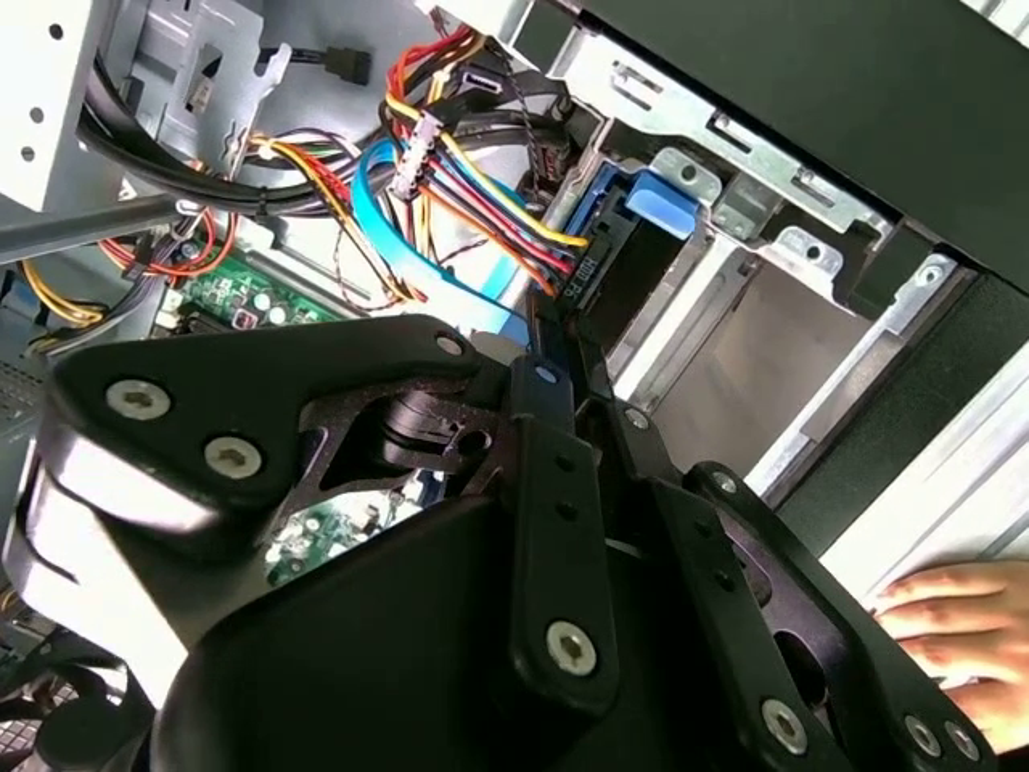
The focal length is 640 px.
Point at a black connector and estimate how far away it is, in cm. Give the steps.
Pixel: (348, 63)
Edge pixels: (325, 60), (370, 70)
Size in the image = √((370 - 325)² + (70 - 60)²) = 46 px
True size ≈ 2.0 cm
Depth = focal length · true size / size in the image = 640 · 2.0 / 46 = 27.8 cm
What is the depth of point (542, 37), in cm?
13.0
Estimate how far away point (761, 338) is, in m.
0.253
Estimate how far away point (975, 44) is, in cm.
12.1
